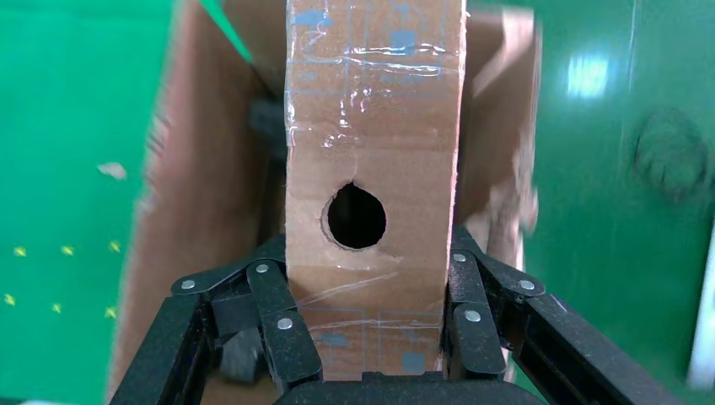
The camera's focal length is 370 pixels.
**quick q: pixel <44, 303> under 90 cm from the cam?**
Yes

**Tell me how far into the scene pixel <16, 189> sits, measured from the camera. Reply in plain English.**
From where the picture was taken, pixel <16, 189> is about 48.0 cm away.

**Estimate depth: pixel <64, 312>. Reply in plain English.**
From where the picture was taken, pixel <64, 312> is about 48.4 cm away.

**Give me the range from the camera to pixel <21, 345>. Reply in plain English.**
The depth of pixel <21, 345> is 48.4 cm.

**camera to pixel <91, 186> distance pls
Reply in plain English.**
The camera depth at pixel <91, 186> is 48.0 cm.

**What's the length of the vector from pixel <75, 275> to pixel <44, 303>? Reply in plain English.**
The vector from pixel <75, 275> to pixel <44, 303> has a length of 5.6 cm.

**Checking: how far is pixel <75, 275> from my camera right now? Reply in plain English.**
The depth of pixel <75, 275> is 48.3 cm.

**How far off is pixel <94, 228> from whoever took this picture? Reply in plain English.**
The range from the camera to pixel <94, 228> is 48.1 cm.

